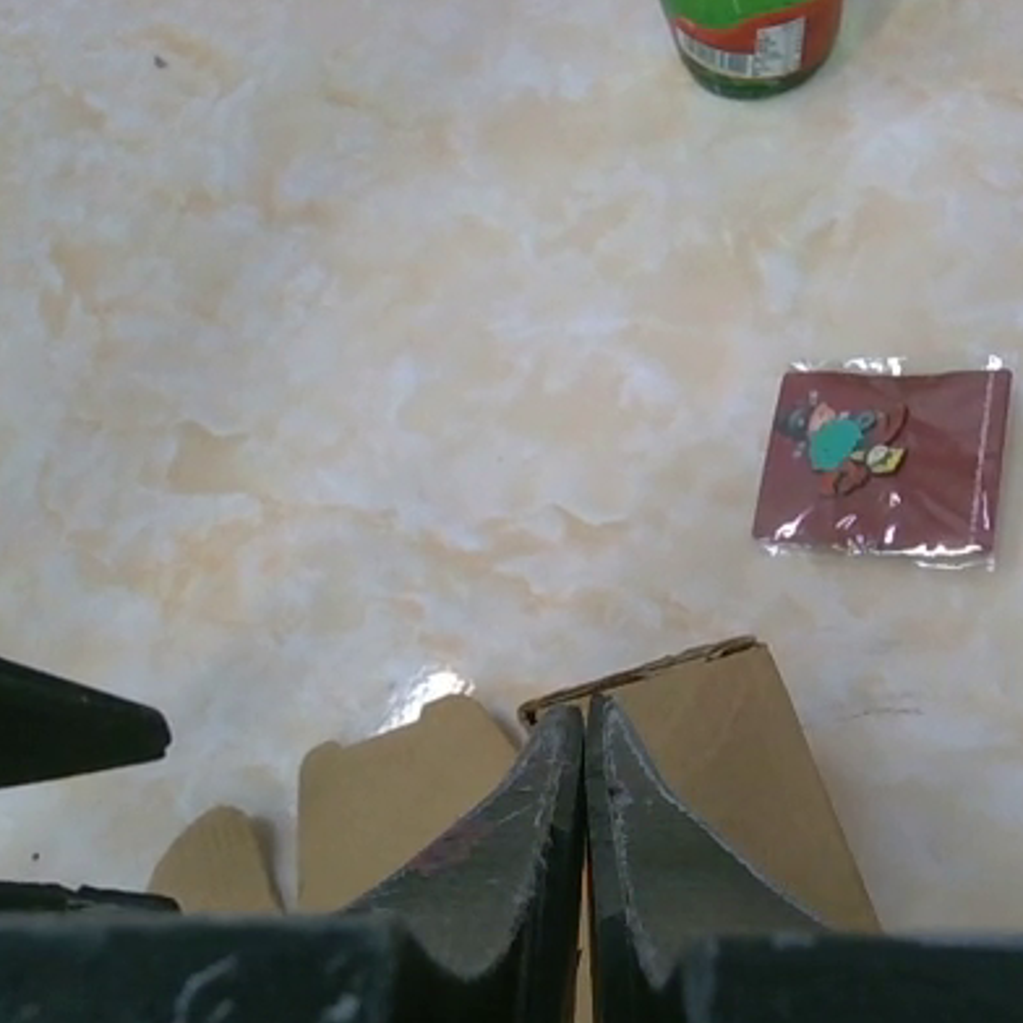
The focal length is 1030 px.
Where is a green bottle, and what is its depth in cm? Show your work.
Position in the image: (755, 14)
Endpoints: (671, 24), (839, 24)
Size in pixels = 839 - 671 = 168 px
Actual size ≈ 5.9 cm
Distance from the camera = focal length × actual size / size in pixels = 1030 × 5.9 / 168 = 36.2 cm
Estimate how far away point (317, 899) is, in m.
0.30
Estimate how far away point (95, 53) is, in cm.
47.0
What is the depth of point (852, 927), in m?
0.18
